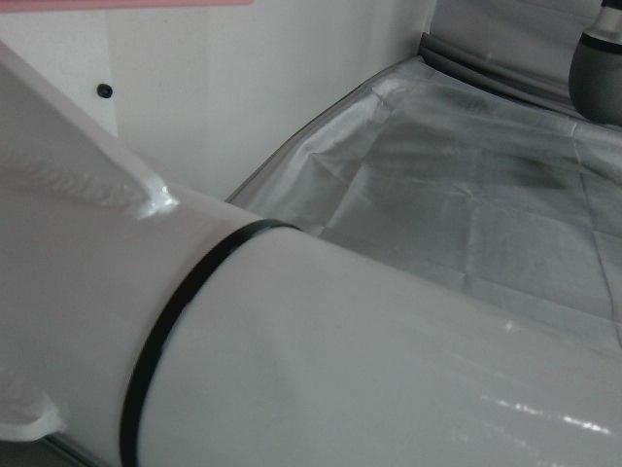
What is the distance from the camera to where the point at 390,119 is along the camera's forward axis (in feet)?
2.83

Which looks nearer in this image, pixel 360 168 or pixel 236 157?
pixel 236 157

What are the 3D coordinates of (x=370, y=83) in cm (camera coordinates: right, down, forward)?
(12.2, -31.4, 93.7)

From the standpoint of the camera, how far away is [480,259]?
0.57 metres

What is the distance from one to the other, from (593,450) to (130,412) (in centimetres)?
13.0

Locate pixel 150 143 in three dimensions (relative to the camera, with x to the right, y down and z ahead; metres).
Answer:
(-0.145, -0.080, 0.401)

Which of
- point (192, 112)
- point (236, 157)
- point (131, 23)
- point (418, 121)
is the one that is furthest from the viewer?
point (418, 121)

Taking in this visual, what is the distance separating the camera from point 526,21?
1.11 m

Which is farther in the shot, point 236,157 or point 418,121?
point 418,121

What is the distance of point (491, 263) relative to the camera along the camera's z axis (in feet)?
1.86

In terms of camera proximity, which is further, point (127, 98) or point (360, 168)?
point (360, 168)

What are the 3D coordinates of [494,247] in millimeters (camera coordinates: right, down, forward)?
(240, 19, 593)

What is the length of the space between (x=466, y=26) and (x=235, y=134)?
36.02 inches

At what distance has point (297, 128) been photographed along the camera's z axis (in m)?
0.69

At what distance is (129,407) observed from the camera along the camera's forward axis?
0.13m

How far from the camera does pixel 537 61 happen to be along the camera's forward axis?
3.730 feet

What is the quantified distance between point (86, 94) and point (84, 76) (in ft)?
0.04

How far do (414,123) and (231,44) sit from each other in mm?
495

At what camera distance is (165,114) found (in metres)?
0.41

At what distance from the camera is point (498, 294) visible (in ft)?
1.72

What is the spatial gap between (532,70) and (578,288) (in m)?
0.81

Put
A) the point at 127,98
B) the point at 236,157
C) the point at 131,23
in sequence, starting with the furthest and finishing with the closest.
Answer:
1. the point at 236,157
2. the point at 127,98
3. the point at 131,23

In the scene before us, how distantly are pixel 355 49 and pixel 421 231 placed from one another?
400 mm
